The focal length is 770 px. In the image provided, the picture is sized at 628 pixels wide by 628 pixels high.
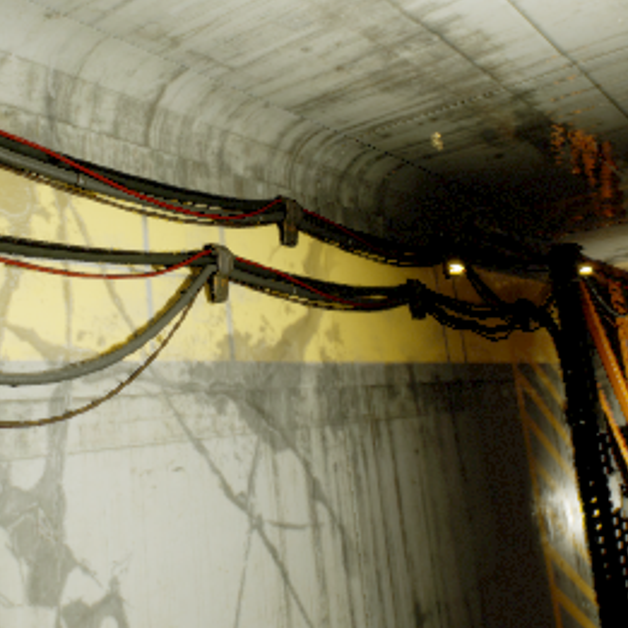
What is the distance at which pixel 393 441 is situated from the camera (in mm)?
6899

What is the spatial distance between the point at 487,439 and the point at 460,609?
1852 mm

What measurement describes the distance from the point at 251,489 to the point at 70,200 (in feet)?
7.37

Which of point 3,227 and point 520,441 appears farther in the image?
point 520,441

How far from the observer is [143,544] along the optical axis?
14.2ft

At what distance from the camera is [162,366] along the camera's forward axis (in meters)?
4.65

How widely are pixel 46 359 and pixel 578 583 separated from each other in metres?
8.21

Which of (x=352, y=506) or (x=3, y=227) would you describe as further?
(x=352, y=506)

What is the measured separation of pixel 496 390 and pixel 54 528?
6.18 m

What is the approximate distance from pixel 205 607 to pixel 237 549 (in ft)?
1.38

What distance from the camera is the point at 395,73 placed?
16.9 feet

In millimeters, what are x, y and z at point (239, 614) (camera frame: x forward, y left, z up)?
(4913, 491, -1817)

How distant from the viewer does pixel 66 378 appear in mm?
3856

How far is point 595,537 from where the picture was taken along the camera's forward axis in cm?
1076

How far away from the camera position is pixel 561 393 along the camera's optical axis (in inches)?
433

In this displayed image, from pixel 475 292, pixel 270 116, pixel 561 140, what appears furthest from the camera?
pixel 475 292

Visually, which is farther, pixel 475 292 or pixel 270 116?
pixel 475 292

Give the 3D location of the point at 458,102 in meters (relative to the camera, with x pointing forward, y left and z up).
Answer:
(5.81, -1.05, 1.61)

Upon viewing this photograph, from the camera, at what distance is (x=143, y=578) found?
4.29m

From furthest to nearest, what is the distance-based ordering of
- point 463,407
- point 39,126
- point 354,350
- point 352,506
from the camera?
point 463,407 > point 354,350 > point 352,506 > point 39,126

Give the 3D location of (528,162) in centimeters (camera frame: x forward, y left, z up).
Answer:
(762, -201, 149)

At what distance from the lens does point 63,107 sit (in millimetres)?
4218

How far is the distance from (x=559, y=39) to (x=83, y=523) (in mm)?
4056
